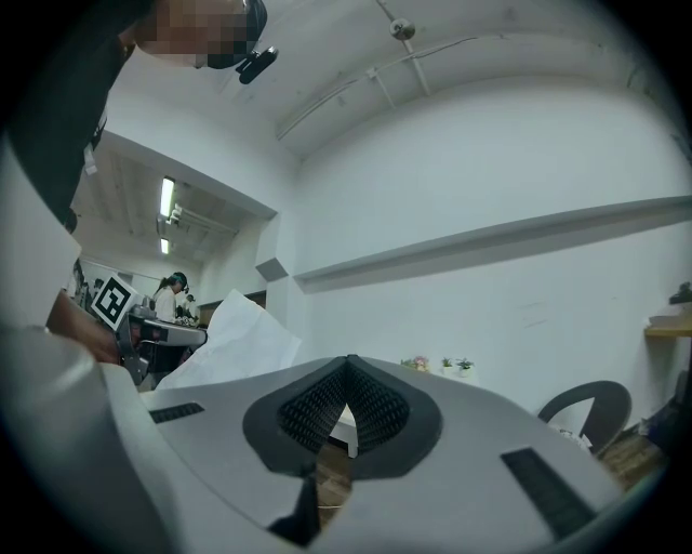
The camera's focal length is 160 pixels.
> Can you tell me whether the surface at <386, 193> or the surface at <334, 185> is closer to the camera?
surface at <386, 193>
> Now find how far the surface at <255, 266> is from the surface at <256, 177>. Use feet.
2.9
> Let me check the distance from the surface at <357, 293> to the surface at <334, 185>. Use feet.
3.3
